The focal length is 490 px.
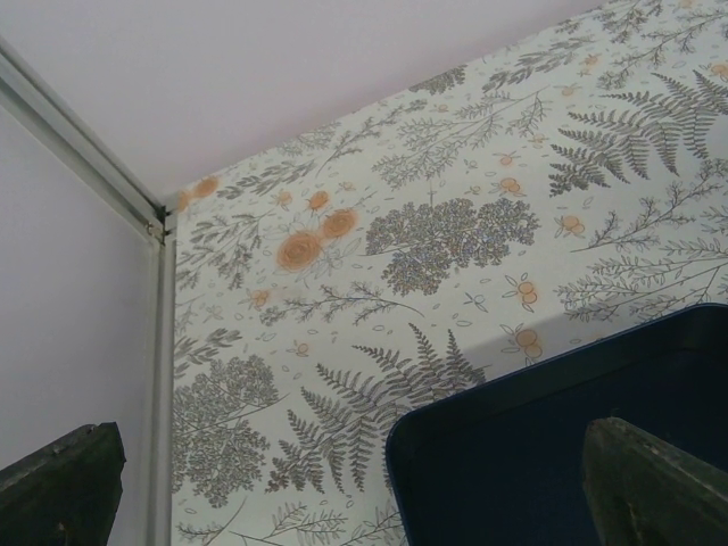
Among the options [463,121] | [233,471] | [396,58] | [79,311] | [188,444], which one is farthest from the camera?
[396,58]

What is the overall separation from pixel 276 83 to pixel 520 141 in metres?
0.237

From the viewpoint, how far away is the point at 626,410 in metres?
0.268

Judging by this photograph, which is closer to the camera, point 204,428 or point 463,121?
point 204,428

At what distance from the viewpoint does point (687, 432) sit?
0.836ft

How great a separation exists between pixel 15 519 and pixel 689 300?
335mm

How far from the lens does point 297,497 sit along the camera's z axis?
303 mm

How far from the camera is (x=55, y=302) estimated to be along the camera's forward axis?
370 mm

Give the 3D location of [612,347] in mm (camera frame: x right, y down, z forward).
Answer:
(123, 37, 249)

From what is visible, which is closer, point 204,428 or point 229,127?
point 204,428

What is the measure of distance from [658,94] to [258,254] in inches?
13.64

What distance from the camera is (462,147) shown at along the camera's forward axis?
0.425 m

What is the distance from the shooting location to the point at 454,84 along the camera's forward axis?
0.474 meters

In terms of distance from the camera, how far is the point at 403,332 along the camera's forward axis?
1.131 feet

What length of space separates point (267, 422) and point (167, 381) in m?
0.109

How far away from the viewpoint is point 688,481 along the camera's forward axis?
69 millimetres

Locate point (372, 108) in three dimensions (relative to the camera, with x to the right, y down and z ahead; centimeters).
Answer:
(0.8, -16.5, 49.3)

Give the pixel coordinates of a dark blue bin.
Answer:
(597, 411)
